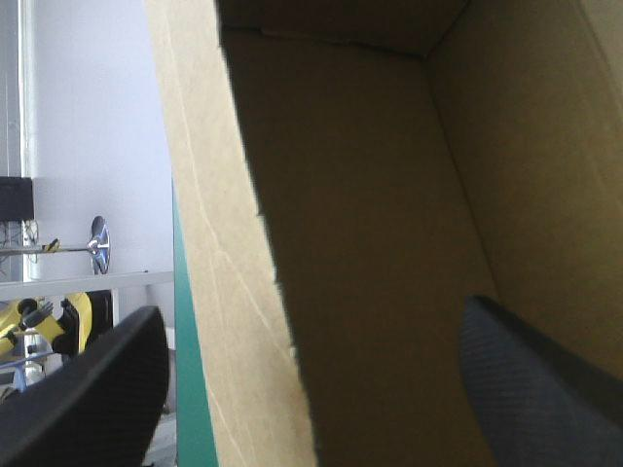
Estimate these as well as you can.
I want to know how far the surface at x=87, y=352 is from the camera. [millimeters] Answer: 92
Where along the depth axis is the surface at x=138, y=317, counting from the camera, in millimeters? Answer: 106
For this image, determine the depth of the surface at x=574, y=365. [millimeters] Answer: 85
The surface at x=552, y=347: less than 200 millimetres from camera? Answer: Yes
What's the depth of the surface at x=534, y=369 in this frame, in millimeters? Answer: 85
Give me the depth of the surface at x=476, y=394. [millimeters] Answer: 109
